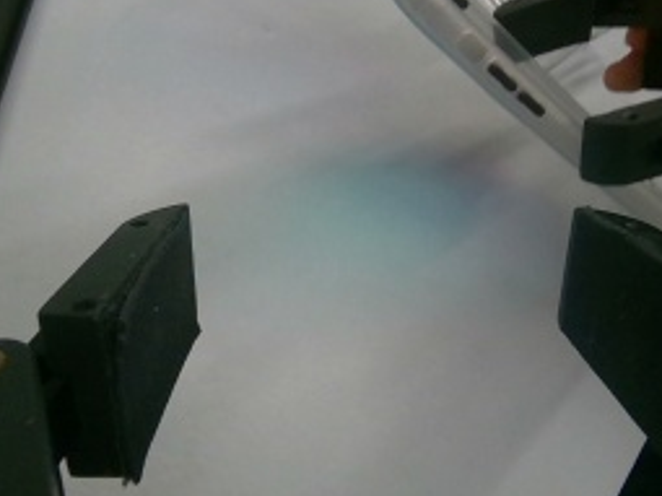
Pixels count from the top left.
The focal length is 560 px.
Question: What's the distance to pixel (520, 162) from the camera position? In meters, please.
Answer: ~0.298 m

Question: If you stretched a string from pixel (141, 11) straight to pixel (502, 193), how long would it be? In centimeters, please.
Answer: ~18.4 cm

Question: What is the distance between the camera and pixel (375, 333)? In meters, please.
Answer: ~0.208 m

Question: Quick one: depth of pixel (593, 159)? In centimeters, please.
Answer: ~15.7 cm

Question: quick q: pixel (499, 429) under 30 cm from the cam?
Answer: Yes

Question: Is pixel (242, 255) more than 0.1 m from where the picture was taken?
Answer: Yes

